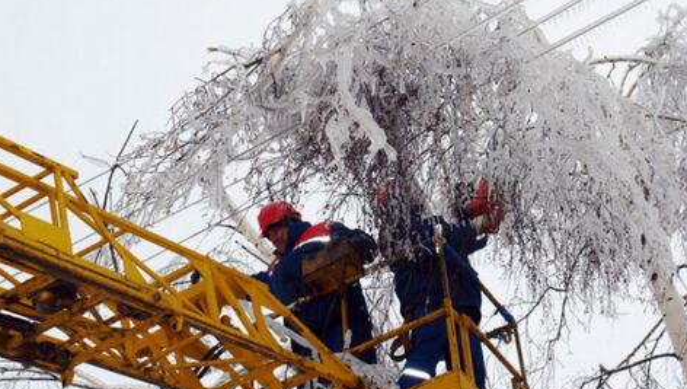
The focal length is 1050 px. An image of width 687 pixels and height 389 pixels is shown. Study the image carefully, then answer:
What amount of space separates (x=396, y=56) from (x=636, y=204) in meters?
1.96

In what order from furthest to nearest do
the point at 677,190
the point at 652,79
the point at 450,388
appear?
1. the point at 652,79
2. the point at 677,190
3. the point at 450,388

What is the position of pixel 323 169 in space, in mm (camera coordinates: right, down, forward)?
(-143, -180, 7631)

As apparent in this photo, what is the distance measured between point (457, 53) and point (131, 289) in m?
2.94

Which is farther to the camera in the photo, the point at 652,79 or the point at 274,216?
the point at 652,79

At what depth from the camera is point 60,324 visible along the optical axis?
20.1ft

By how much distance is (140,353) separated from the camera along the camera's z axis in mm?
6916

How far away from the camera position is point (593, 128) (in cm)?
716

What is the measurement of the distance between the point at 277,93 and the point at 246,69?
28 cm

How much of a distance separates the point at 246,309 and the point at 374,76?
183cm

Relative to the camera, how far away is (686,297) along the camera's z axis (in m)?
9.52

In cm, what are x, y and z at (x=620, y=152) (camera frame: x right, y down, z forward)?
(189, -29, 711)

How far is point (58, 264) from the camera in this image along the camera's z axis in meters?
5.49

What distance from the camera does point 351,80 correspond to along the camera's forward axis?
7.27m

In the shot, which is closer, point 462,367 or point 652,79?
point 462,367

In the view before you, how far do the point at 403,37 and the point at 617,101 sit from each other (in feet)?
6.42

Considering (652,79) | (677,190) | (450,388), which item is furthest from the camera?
(652,79)

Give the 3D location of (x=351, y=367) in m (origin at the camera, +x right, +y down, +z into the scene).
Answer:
(0.05, 1.17, 7.04)

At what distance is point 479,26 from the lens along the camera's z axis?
24.4 ft

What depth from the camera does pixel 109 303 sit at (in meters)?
6.09

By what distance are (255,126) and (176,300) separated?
6.38ft

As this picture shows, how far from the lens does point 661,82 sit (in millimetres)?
9289
